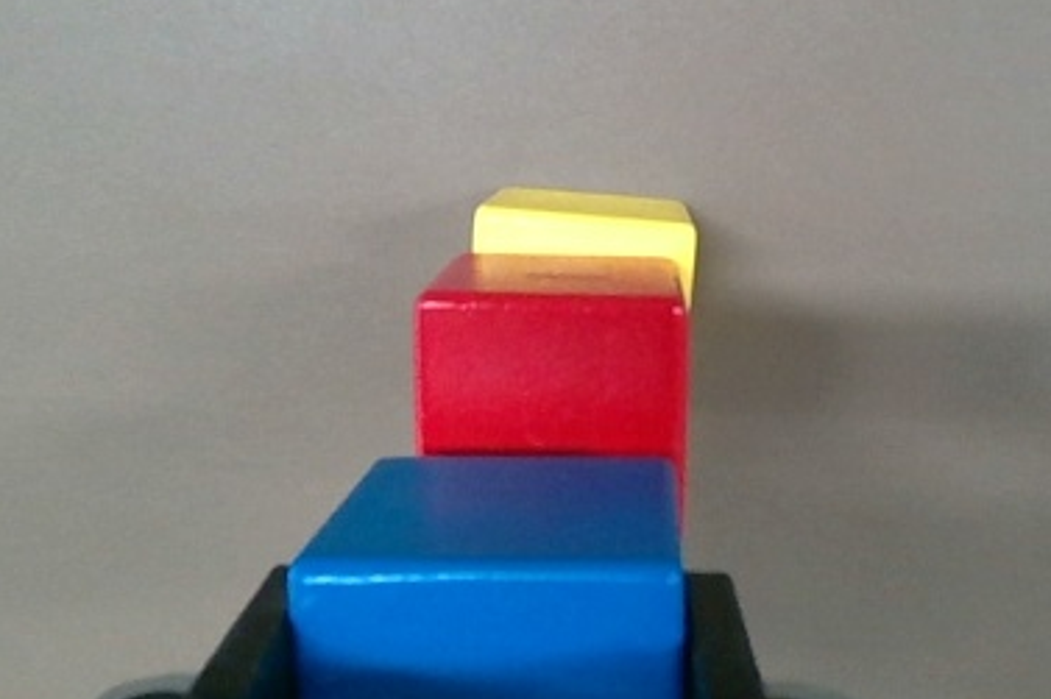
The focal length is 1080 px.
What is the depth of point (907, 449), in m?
0.294
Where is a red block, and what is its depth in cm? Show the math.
Location: (556, 357)
Opposite edges: (415, 366), (688, 372)
Apparent span = √((688 − 415)² + (372 − 366)²) = 273 px
Actual span ≈ 4.9 cm
Depth = focal length × actual span ÷ apparent span = 1080 × 4.9 ÷ 273 = 19.4 cm
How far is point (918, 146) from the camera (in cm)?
28.2
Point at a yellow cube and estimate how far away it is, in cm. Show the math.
Location: (536, 221)
Opposite edges: (483, 203), (694, 256)
Apparent span = √((694 − 483)² + (256 − 203)²) = 218 px
Actual span ≈ 4.8 cm
Depth = focal length × actual span ÷ apparent span = 1080 × 4.8 ÷ 218 = 23.8 cm
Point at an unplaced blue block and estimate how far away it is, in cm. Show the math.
Location: (489, 602)
Opposite edges: (299, 679), (678, 679)
Apparent span = 678 − 299 = 379 px
Actual span ≈ 4.7 cm
Depth = focal length × actual span ÷ apparent span = 1080 × 4.7 ÷ 379 = 13.4 cm
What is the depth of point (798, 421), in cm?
29.4
